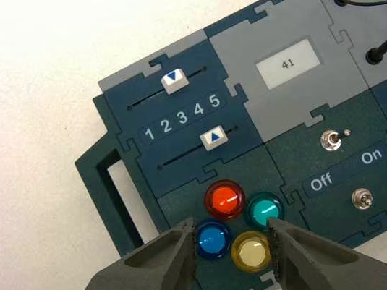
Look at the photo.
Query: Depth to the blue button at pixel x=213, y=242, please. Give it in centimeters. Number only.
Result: 24.7
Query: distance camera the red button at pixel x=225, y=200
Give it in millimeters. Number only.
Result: 248
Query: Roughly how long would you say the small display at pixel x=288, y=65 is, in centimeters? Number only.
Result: 5.0
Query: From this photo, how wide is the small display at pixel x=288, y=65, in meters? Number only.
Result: 0.025
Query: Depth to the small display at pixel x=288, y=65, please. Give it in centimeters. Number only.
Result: 26.2
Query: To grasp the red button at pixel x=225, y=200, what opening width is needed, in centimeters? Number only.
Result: 3.2
